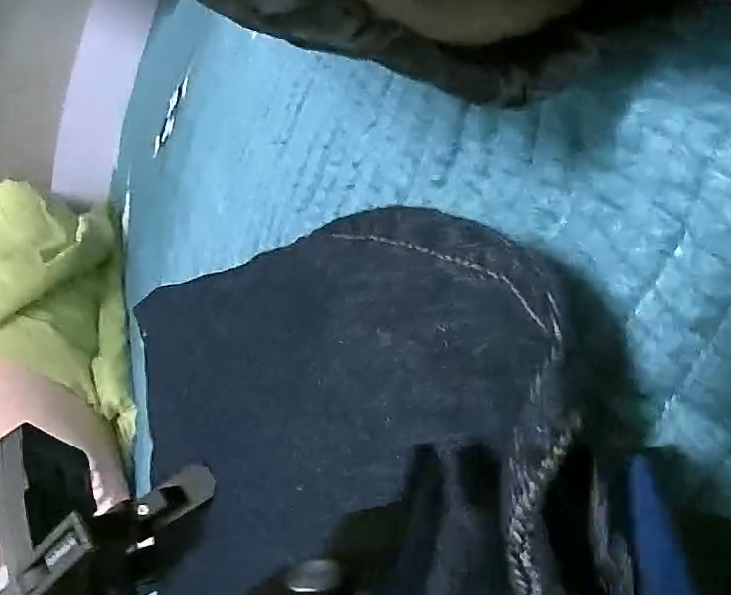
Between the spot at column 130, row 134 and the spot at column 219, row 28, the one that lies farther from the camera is the spot at column 130, row 134.
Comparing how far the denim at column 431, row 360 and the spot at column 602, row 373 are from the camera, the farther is the denim at column 431, row 360.
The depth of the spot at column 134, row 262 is 82.6 cm.
